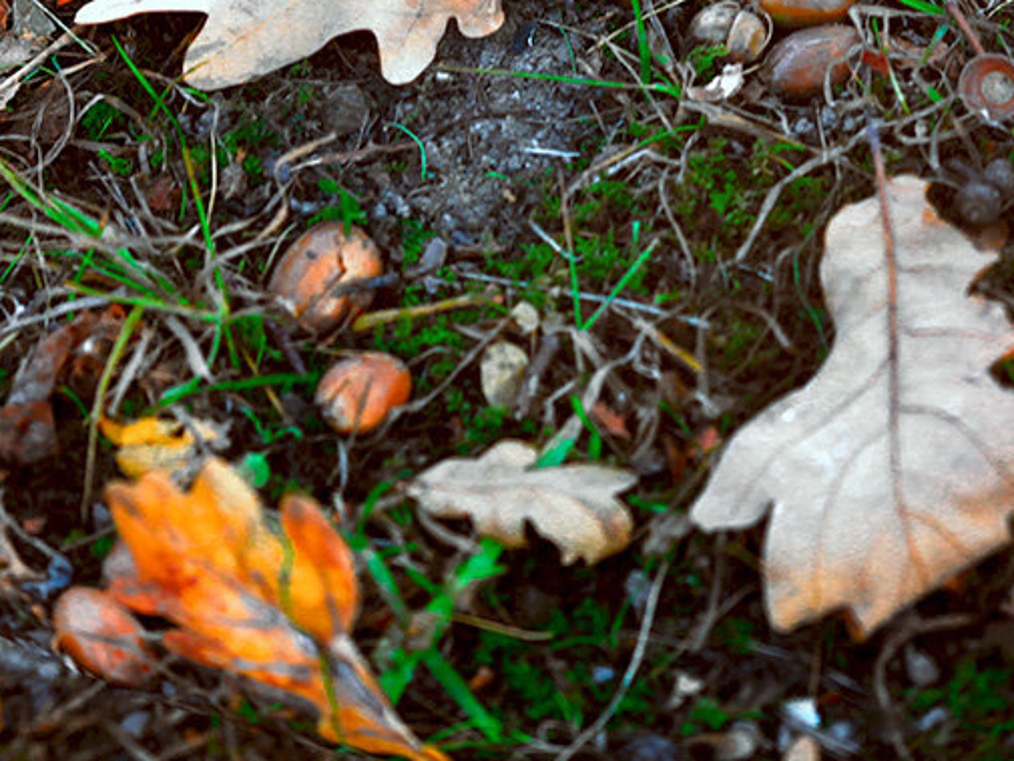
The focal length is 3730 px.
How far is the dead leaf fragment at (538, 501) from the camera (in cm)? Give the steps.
Endpoints: (414, 481), (631, 539)
True span ≈ 4.5 cm
Apparent span = √((631 − 414)² + (539 − 481)²) = 225 px
Depth = focal length × true span ÷ apparent span = 3730 × 4.5 ÷ 225 = 74.6 cm
